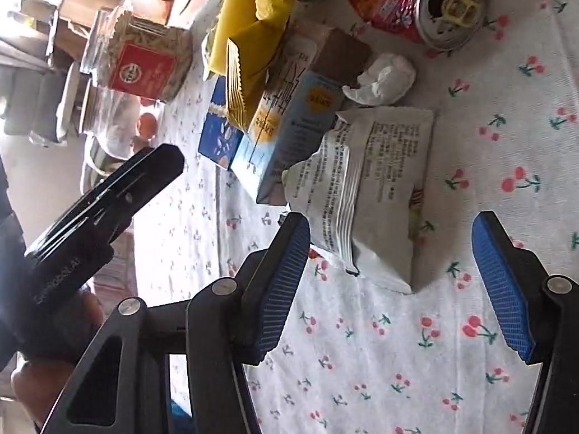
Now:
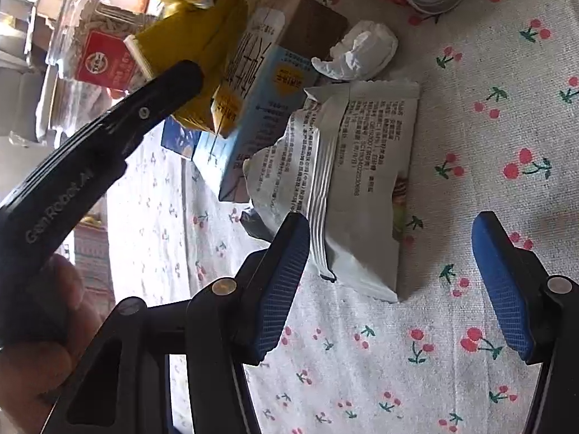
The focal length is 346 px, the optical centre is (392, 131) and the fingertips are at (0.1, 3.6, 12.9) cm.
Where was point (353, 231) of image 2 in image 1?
[375, 232]
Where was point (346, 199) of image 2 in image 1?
[370, 205]
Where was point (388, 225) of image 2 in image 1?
[405, 228]
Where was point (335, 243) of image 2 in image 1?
[360, 242]
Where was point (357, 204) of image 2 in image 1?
[379, 210]
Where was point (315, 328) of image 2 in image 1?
[338, 318]
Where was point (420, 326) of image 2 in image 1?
[429, 314]
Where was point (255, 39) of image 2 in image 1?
[291, 64]
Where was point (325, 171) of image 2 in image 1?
[353, 182]
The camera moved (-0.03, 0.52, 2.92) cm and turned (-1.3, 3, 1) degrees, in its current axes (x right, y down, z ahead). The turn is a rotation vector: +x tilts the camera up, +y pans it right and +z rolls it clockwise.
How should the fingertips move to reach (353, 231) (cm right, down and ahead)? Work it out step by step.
In image 1: (375, 232)
Lens distortion: small
Corrected for the turn = (375, 232) rotated by (1.3, -3, -1) degrees = (359, 224)
Disparity in y = 224 - 231 = -7 px, too small to triangulate
Depth by eye ~ 13.4 cm
Right of the camera ~ -1.6 cm
Down from the camera ~ 4.0 cm
From the fingertips = (right, down, depth) - fingertips = (-1.6, 4.0, 13.4) - (0.1, 3.6, 12.9) = (-1.7, 0.4, 0.5) cm
Between the fingers? yes
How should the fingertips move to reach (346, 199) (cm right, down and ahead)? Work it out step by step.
In image 1: (370, 205)
Lens distortion: small
Corrected for the turn = (370, 205) rotated by (1.3, -3, -1) degrees = (353, 198)
Disparity in x = 353 - 346 = 7 px, too small to triangulate
Depth by eye ~ 13.6 cm
Right of the camera = (x - centre x) * depth / focal length = (346 - 392) * 13.6 / 346 = -1.8 cm
Down from the camera = (y - centre y) * depth / focal length = (199 - 131) * 13.6 / 346 = 2.7 cm
From the fingertips = (right, down, depth) - fingertips = (-1.8, 2.7, 13.6) - (0.1, 3.6, 12.9) = (-1.9, -0.9, 0.7) cm
Between the fingers? maybe
